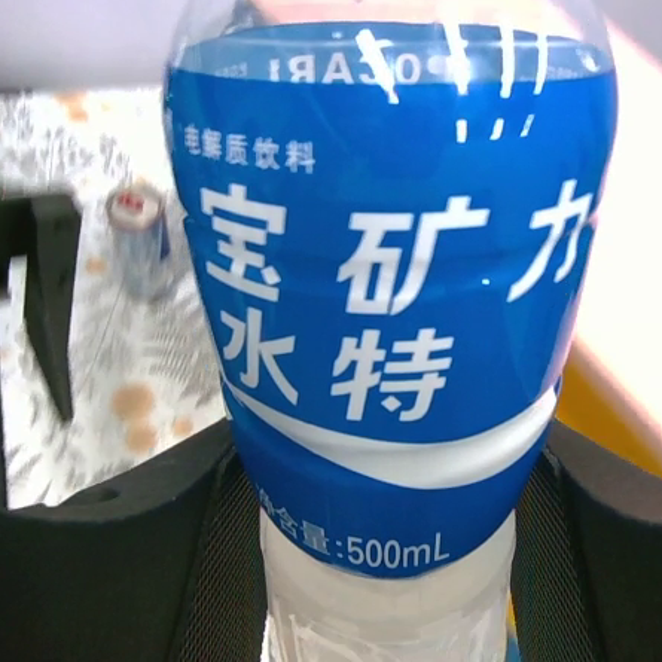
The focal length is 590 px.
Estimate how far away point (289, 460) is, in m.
0.079
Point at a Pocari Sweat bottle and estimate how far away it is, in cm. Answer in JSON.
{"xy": [390, 118], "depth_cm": 5.7}
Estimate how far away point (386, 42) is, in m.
0.059
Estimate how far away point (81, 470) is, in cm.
54.4
